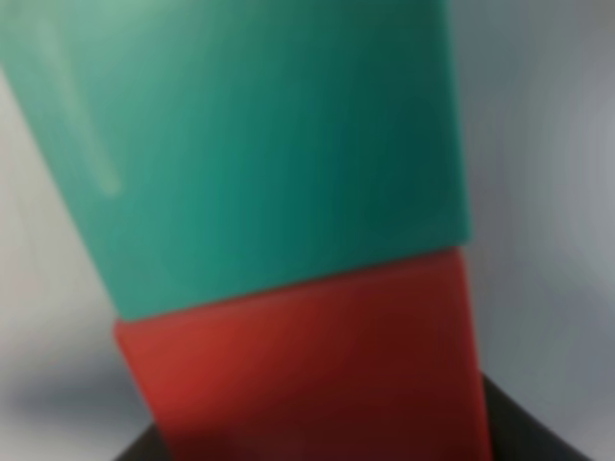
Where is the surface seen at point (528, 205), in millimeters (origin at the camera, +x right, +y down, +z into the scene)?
(42, -6, 111)

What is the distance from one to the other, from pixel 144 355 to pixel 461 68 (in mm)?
69

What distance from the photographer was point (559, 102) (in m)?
0.102

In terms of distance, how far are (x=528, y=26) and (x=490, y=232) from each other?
3.8 cm

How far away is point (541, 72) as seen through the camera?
0.099 metres

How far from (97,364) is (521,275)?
8.8 cm

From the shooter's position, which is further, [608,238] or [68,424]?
[608,238]

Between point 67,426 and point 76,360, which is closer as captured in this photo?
point 67,426

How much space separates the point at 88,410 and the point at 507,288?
0.082m

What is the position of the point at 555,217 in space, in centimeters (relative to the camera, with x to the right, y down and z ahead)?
(4.8, -0.3, 11.2)

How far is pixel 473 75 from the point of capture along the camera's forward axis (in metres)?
0.098

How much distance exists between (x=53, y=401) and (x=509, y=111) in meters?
0.105

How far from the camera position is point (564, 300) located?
0.121 metres

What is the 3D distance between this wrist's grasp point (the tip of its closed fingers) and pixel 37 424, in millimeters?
61

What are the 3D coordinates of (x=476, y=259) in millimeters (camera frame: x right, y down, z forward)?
(34, 5, 115)

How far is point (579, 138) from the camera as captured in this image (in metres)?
0.106

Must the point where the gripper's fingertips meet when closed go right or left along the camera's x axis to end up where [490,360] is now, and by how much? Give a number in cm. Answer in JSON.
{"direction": "right", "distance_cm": 3.6}

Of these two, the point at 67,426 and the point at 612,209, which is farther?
the point at 612,209

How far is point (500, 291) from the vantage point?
0.390 feet

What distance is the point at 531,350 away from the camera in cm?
12.6

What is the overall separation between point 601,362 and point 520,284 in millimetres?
30

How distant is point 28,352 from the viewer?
115mm

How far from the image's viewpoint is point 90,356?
11.7 centimetres

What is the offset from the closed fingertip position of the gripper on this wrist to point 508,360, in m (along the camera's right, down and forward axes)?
(0.039, -0.003, 0.007)
